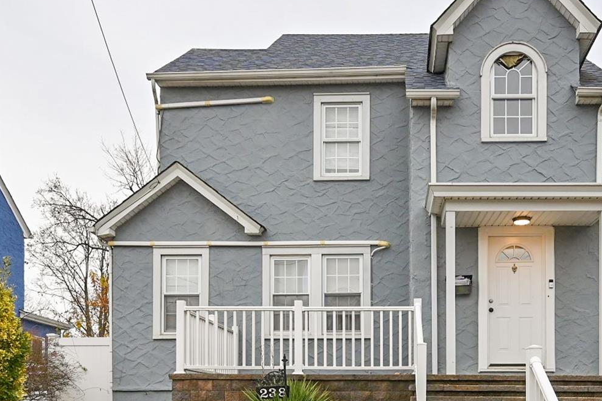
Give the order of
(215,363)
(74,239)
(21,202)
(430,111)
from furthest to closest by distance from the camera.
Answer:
(21,202) > (74,239) > (430,111) > (215,363)

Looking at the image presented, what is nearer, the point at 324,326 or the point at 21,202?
the point at 324,326

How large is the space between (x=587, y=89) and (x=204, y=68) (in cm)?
715

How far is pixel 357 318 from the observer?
1409 centimetres

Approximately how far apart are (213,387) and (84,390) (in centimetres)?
811

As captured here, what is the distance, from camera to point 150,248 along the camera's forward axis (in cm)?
1487

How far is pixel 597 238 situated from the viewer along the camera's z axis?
13.3m

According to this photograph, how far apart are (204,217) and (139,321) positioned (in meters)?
2.17

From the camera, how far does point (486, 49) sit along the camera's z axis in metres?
13.8

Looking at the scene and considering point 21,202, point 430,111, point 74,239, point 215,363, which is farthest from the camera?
point 21,202

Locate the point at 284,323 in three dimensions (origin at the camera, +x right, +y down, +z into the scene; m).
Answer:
(-0.28, 2.11, 13.96)

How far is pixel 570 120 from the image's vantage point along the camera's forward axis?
13.5 m

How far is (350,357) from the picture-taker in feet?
45.4

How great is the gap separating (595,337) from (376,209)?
4.46 meters

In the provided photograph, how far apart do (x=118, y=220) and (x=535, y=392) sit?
32.0ft

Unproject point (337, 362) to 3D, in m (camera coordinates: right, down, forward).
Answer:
(0.62, 2.72, 13.61)

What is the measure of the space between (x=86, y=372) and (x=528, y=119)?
11.1m

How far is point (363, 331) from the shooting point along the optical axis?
1141 centimetres

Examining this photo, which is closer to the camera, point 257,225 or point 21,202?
point 257,225

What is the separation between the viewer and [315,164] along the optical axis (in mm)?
15155

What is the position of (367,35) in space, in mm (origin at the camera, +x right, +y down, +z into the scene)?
(1493, -3599, 18116)

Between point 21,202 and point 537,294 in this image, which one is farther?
point 21,202

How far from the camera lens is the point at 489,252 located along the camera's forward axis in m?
13.5
